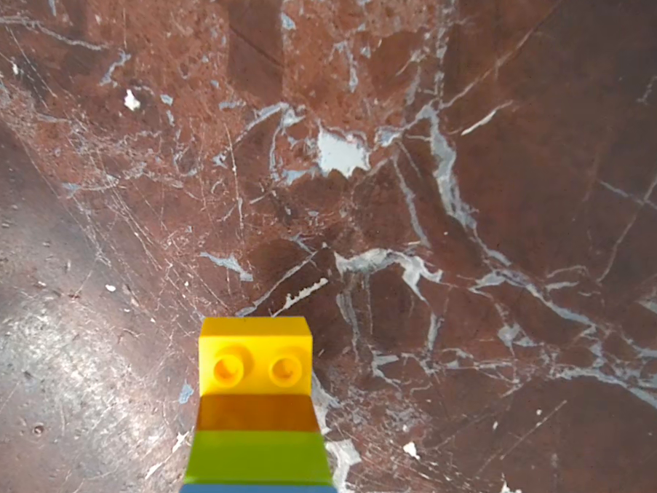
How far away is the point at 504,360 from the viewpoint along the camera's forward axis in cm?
21.2

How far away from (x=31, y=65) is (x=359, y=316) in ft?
0.488

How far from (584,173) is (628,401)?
0.306 ft

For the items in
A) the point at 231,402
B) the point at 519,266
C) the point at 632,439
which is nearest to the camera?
the point at 231,402

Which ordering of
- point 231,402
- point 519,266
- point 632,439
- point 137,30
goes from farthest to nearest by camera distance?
1. point 632,439
2. point 519,266
3. point 137,30
4. point 231,402

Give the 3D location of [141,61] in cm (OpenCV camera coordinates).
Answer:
(-6.7, -6.1, 17.1)

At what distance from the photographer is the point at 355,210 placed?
19.2 centimetres

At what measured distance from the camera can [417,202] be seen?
0.643ft

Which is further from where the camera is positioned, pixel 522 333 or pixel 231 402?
pixel 522 333

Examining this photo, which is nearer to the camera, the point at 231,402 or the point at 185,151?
the point at 231,402

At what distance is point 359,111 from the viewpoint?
18.7 cm

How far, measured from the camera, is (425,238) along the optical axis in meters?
0.199

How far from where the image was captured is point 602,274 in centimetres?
21.3

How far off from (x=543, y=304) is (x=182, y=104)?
15.9 centimetres

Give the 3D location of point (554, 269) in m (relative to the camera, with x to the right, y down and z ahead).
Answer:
(0.087, 0.010, 0.210)

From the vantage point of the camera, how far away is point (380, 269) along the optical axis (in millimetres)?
198

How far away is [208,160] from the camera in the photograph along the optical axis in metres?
0.180

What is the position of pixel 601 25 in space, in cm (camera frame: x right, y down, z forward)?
(9.5, -7.2, 19.8)

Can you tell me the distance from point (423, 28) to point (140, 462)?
19.1 cm

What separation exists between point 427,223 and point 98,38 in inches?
5.35

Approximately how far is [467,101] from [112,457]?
0.628ft

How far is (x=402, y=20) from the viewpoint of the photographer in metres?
0.185

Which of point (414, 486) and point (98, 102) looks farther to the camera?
point (414, 486)
